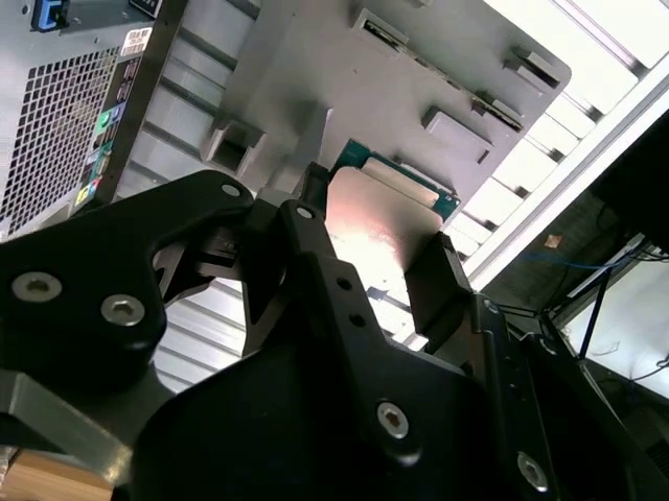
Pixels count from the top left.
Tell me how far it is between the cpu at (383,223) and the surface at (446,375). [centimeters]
7.1 cm
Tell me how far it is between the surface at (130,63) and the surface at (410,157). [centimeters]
21.5 cm
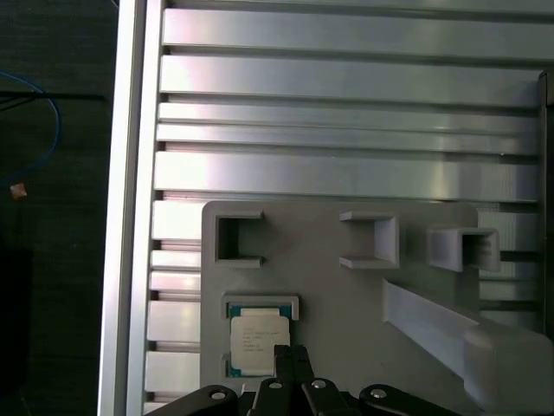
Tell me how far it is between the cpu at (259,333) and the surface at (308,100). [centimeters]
18.6 cm
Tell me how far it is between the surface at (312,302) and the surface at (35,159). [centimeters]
124.5 cm
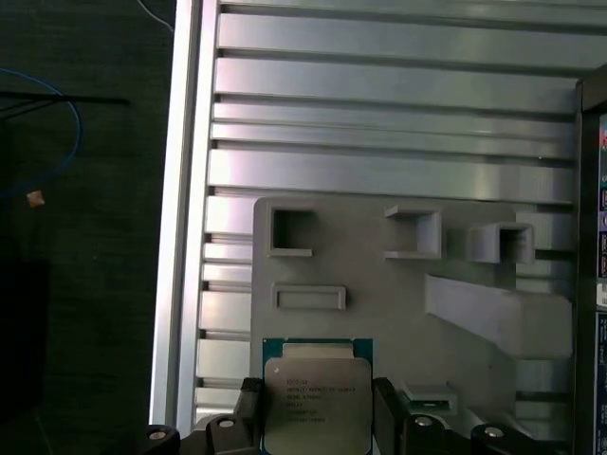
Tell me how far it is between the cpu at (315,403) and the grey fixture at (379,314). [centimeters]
17.6 cm
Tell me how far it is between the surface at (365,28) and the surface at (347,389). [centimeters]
29.8 cm
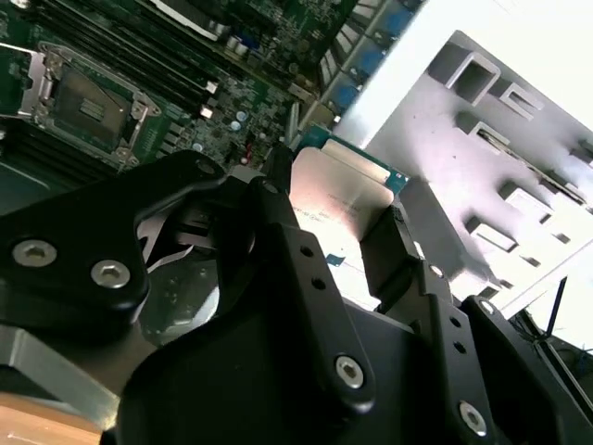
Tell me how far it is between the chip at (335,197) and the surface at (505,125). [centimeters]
26.2 cm
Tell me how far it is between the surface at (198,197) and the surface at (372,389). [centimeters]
6.7 cm
